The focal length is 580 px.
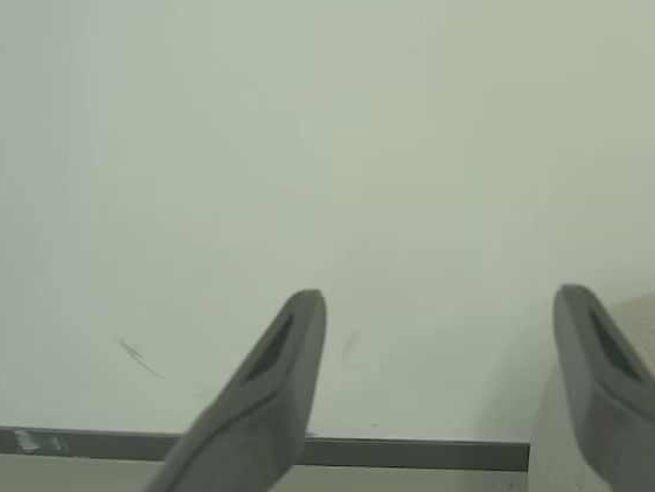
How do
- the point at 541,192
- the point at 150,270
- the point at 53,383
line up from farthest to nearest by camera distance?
1. the point at 53,383
2. the point at 150,270
3. the point at 541,192

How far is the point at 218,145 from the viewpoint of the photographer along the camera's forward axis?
0.545m

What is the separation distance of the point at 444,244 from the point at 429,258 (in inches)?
0.85

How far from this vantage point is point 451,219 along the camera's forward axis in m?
0.526

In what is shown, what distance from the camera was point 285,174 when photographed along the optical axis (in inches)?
21.41

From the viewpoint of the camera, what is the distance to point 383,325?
60.1 cm

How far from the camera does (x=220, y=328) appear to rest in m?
0.648

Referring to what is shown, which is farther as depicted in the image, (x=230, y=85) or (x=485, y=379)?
(x=485, y=379)

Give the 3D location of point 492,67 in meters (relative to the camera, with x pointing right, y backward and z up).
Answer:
(0.131, -0.455, 0.141)

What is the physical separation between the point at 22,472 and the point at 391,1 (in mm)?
730

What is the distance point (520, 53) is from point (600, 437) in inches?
16.72

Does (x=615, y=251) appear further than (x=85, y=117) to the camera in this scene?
No

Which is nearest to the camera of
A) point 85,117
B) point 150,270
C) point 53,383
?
point 85,117

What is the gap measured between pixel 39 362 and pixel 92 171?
0.281 metres

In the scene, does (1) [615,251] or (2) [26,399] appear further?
(2) [26,399]

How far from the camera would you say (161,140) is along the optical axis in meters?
0.556

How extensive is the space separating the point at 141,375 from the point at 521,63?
1.767 ft

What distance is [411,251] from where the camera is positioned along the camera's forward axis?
0.551 meters

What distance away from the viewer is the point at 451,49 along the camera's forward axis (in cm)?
45.7

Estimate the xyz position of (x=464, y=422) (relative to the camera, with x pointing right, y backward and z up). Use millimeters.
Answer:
(158, -643, -203)

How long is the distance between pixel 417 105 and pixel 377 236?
0.426 feet

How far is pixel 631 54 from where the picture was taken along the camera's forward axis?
42.3cm

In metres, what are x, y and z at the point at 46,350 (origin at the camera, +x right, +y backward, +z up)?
(-0.326, -0.718, -0.123)
